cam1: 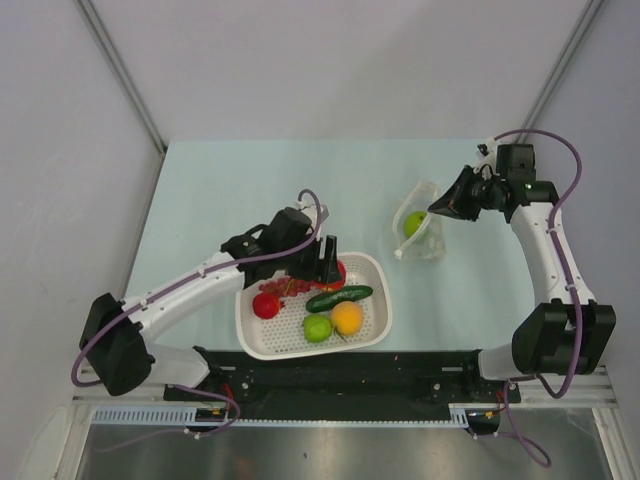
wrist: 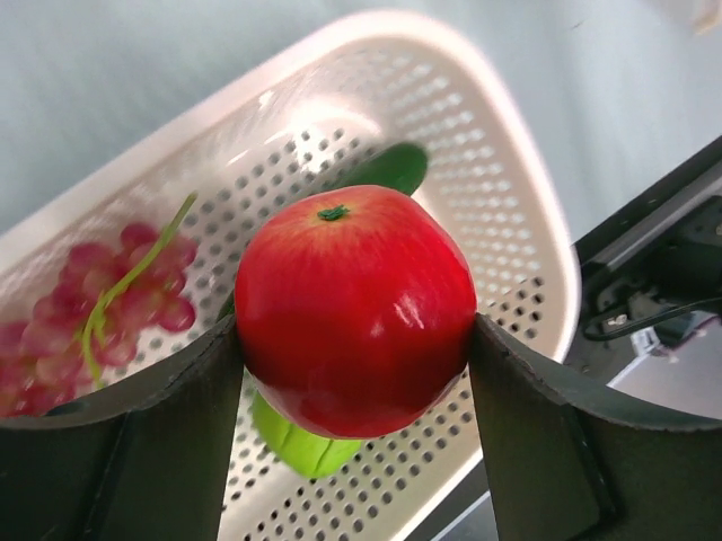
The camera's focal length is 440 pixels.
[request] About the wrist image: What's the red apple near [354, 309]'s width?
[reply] 7.2 cm wide.
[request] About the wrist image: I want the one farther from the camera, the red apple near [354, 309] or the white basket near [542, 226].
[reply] The white basket is more distant.
